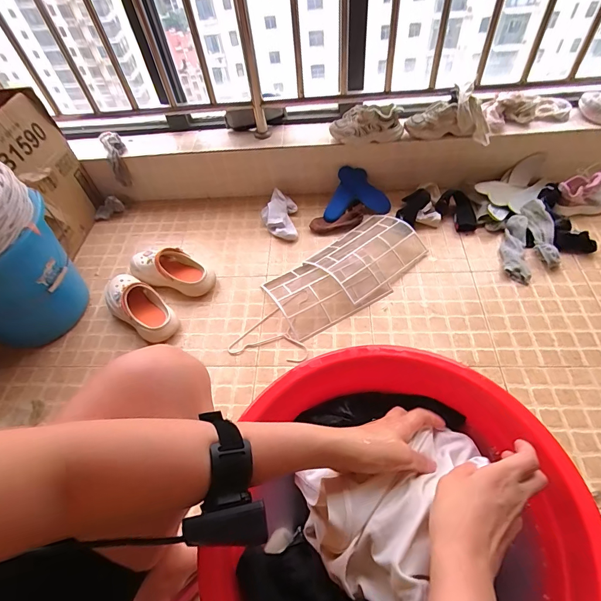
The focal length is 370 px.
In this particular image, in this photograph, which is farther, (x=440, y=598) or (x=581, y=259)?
(x=581, y=259)

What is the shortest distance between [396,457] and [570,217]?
1144 mm

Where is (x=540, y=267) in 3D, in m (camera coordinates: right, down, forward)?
(0.690, -0.094, 1.057)

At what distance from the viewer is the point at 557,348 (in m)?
0.92

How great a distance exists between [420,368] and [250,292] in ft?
2.37

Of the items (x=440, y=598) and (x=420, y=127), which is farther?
(x=420, y=127)

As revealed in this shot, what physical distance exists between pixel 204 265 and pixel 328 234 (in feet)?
1.36

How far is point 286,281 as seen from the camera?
108.9cm

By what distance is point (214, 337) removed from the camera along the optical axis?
103.6cm

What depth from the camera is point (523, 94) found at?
1.14 meters

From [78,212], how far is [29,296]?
42.2 cm

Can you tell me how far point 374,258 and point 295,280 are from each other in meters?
0.24

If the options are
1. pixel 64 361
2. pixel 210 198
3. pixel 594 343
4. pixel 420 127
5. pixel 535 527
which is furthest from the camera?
pixel 210 198

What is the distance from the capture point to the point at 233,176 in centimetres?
129.3

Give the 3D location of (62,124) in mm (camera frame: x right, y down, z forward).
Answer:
(-782, -578, 1206)

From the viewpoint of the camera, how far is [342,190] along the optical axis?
4.151ft

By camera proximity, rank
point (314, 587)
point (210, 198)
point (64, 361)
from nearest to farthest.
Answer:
point (314, 587), point (64, 361), point (210, 198)

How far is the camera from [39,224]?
2.895 feet

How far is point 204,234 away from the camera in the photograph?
4.158 feet

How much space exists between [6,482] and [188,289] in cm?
87.1

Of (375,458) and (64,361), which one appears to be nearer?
(375,458)

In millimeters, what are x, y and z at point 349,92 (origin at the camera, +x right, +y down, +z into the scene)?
(152, -646, 1142)

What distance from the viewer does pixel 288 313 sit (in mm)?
1060
